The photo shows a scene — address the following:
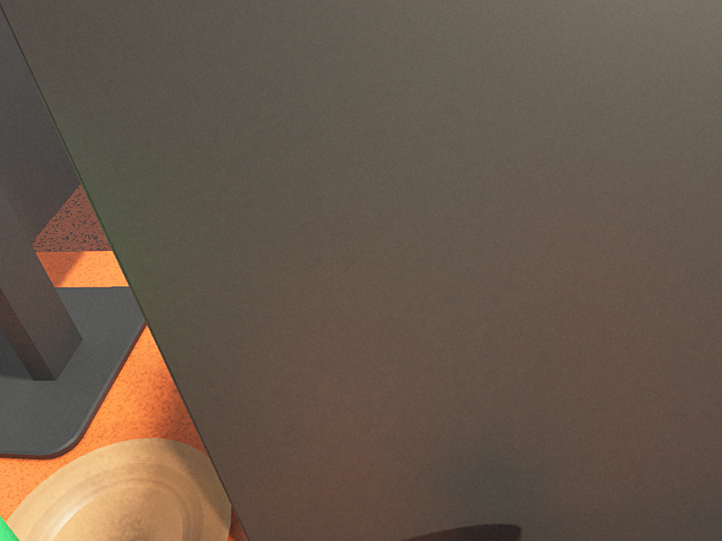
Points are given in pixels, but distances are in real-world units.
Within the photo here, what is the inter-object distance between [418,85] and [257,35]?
0.060 meters

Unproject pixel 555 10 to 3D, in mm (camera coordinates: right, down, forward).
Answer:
(67, -89, 264)

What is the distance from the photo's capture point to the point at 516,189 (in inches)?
12.16

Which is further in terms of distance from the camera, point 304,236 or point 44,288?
point 44,288

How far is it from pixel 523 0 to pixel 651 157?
0.084m

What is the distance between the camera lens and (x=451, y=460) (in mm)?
416

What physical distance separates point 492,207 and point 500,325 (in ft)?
0.216

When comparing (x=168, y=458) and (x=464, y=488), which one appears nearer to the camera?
(x=464, y=488)

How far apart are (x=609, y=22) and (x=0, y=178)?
1.931ft

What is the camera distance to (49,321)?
0.712m

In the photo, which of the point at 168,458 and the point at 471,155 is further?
the point at 168,458

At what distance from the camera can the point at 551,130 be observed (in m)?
0.292

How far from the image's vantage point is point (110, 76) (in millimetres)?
279

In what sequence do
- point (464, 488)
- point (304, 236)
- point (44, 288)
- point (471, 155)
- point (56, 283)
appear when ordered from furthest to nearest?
point (56, 283) → point (44, 288) → point (464, 488) → point (304, 236) → point (471, 155)

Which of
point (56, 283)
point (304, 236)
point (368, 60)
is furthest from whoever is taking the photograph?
point (56, 283)

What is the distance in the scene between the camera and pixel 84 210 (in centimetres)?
254.4

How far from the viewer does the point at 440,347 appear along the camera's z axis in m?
0.363

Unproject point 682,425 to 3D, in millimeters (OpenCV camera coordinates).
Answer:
(166, 80, 397)

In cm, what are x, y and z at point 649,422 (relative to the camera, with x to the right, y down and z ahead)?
(14.8, 7.8, 39.6)

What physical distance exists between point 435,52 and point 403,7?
0.020 m

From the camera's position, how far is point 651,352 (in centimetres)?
36.5

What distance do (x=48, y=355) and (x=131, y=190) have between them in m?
0.458

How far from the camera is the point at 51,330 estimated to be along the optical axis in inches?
28.11
